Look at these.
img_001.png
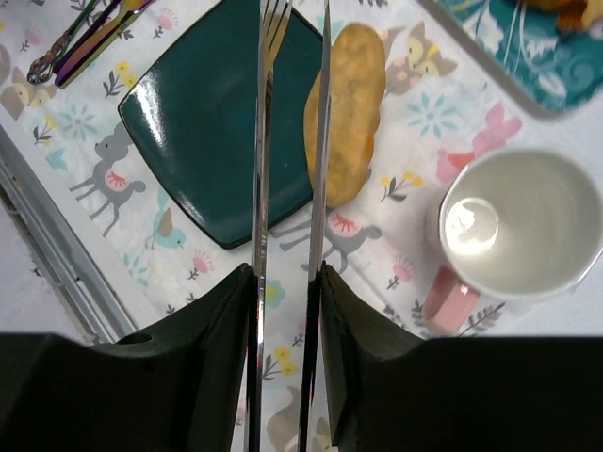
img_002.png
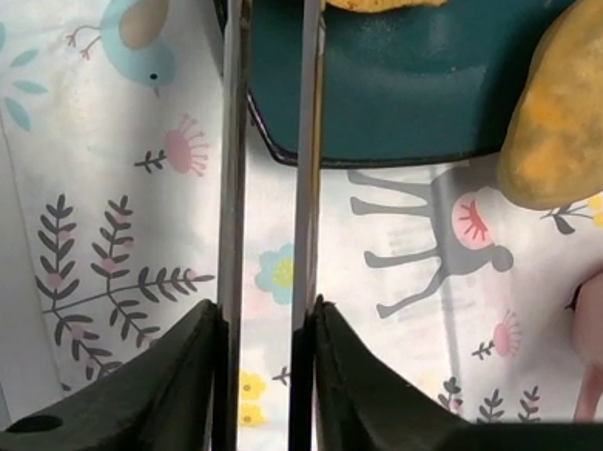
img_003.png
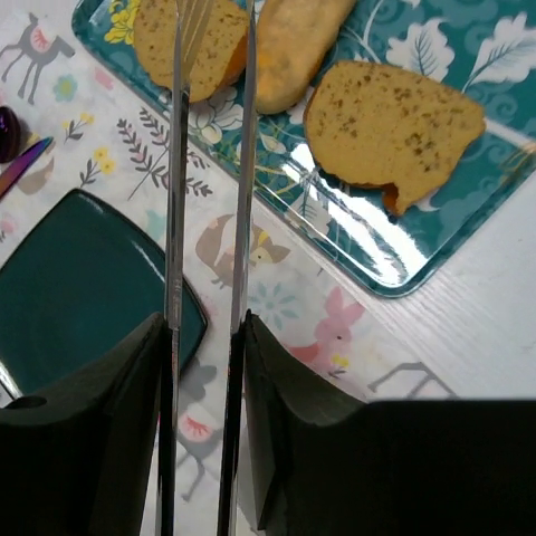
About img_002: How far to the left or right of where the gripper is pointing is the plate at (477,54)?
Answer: Best guess: 0.083 m to the right.
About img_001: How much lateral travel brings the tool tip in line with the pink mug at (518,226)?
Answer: Estimate: 0.160 m to the right.
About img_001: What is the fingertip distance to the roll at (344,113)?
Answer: That's about 0.153 m.
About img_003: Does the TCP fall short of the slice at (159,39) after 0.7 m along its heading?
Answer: no
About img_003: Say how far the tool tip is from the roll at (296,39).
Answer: About 0.246 m straight-line.
